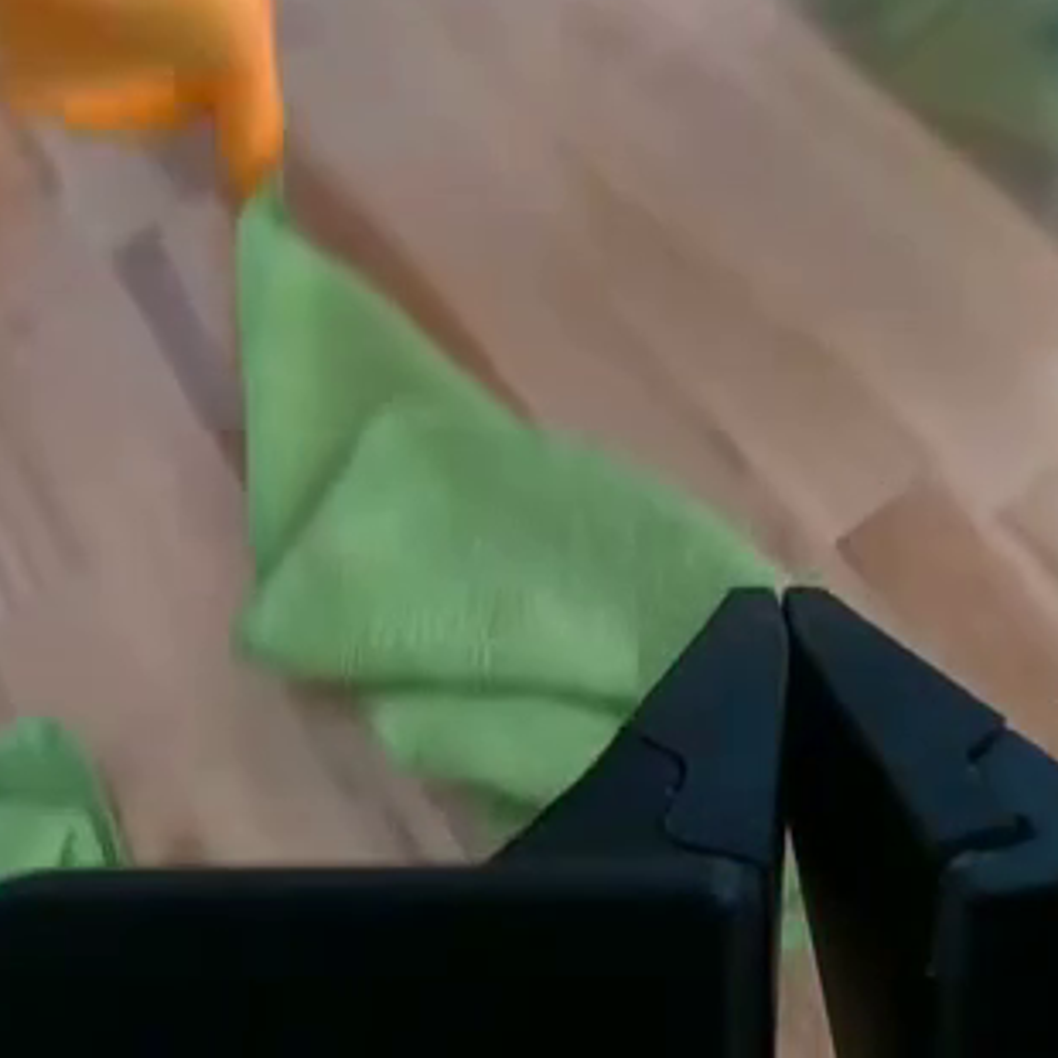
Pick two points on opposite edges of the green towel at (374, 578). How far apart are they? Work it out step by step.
Actual size ≈ 9.9 cm
Edges: (302, 677), (500, 408)
Apparent size = √((500 − 302)² + (677 − 408)²) = 334 px
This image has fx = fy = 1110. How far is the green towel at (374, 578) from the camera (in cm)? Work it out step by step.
Depth = focal length × actual size / apparent size = 1110 × 9.9 / 334 = 32.9 cm
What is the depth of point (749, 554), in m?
0.295
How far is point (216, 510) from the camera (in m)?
0.349
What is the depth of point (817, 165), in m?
0.390
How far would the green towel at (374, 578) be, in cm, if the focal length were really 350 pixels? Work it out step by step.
Depth = focal length × actual size / apparent size = 350 × 9.9 / 334 = 10.4 cm
